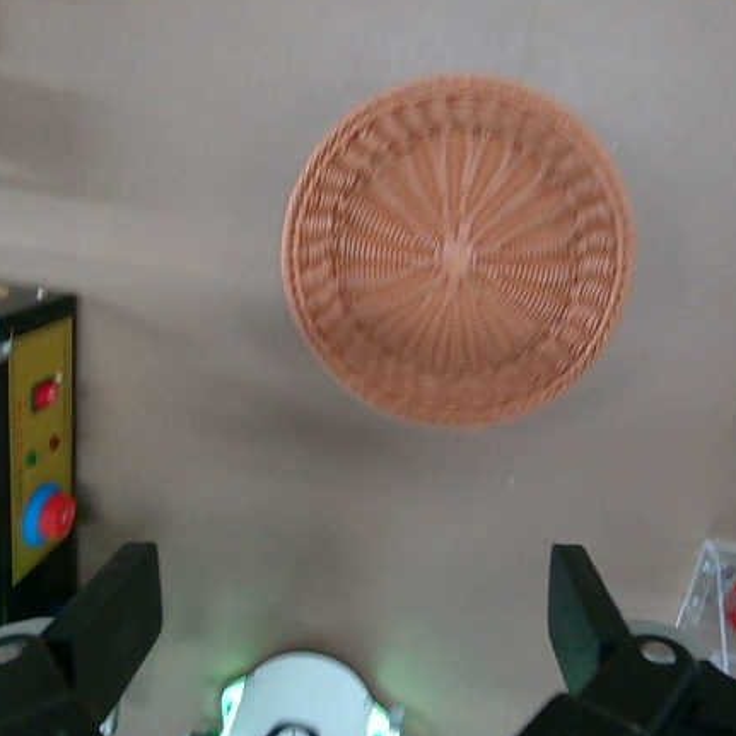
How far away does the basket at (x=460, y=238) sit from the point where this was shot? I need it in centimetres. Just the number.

59.3

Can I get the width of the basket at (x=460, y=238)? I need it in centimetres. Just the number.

29.1

